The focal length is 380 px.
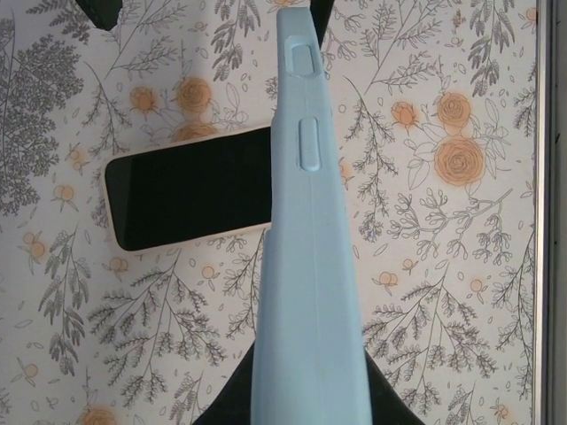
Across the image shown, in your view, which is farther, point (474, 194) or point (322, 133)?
point (474, 194)

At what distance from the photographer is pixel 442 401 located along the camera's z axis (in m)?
0.280

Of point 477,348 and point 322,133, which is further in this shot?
point 477,348

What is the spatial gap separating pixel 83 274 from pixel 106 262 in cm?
1.9

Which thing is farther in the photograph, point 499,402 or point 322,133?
point 499,402

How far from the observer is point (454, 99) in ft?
0.965

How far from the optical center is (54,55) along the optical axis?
0.305 meters

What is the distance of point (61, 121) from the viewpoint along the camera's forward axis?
0.301 metres

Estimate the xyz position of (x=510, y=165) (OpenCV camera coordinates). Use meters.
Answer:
(0.178, -0.037, 0.290)

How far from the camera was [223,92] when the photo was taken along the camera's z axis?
0.299 m

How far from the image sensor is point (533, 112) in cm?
29.2

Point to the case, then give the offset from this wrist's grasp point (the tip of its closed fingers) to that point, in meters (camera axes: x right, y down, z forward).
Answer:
(309, 266), offset (-0.002, -0.025, -0.032)

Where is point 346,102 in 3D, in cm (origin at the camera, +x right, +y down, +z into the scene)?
(5.0, -8.6, 29.6)

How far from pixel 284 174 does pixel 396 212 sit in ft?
0.758

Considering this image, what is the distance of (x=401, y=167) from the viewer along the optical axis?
0.292 m

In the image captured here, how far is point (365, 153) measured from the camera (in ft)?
0.962

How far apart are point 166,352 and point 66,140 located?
0.179 meters

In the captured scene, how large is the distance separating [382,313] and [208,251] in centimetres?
13.9
